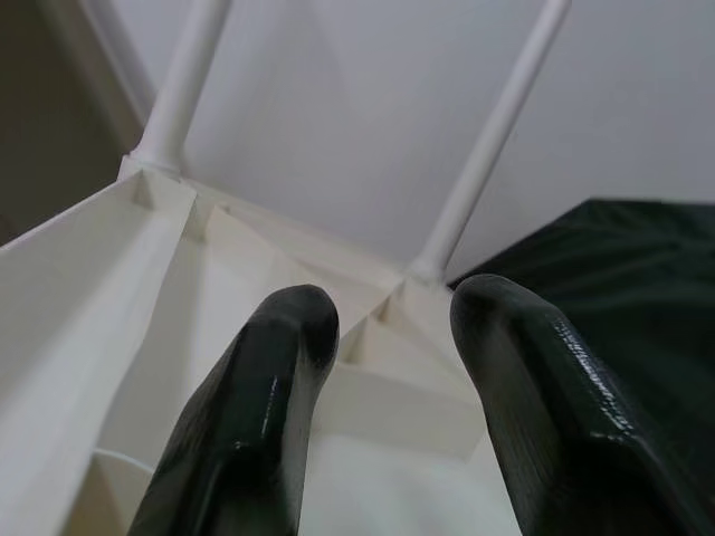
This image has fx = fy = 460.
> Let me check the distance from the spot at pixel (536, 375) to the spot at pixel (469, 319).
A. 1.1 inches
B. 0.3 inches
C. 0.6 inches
A. 1.1 inches
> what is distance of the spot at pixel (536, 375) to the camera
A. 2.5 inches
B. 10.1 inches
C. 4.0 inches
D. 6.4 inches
A. 2.5 inches
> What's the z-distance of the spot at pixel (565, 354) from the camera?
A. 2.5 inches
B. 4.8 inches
A. 2.5 inches
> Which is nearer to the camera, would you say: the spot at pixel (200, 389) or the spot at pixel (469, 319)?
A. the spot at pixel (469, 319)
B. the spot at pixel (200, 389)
B. the spot at pixel (200, 389)
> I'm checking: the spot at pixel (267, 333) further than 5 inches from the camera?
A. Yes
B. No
B. No
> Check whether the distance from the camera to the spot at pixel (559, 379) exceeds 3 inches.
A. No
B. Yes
A. No
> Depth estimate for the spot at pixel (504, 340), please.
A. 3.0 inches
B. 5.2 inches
A. 3.0 inches
